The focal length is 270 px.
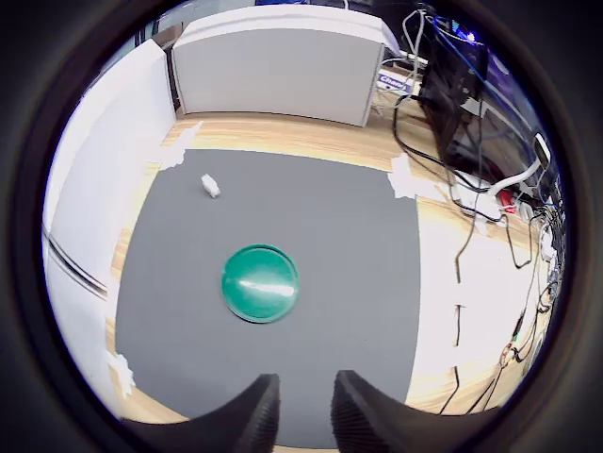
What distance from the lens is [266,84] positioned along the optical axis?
35.0 cm

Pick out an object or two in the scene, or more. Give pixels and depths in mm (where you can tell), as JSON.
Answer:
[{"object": "white wall panels", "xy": [89, 170]}, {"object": "dark mat", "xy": [358, 256], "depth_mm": 304}]

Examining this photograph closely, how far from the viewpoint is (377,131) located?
16.05 inches

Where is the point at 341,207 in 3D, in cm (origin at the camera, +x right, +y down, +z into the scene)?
(4.6, -3.3, 33.3)

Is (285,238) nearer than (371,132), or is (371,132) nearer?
(285,238)

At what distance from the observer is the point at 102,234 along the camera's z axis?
9.84 inches

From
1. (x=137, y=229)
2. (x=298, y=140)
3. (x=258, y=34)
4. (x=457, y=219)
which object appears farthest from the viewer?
(x=298, y=140)

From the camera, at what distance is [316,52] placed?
276mm

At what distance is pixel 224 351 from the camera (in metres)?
0.249

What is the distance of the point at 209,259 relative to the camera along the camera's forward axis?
0.295m

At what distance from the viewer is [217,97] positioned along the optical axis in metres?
0.381

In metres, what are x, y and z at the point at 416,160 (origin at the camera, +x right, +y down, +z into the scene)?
(0.183, -0.119, 0.383)

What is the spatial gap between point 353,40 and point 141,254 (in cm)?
40.9

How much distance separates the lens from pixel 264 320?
0.263 m

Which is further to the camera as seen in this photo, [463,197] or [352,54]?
[463,197]

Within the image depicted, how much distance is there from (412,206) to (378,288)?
13.0 centimetres

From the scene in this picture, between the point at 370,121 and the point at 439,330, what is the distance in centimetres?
35.9

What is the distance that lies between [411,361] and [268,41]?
1.495ft
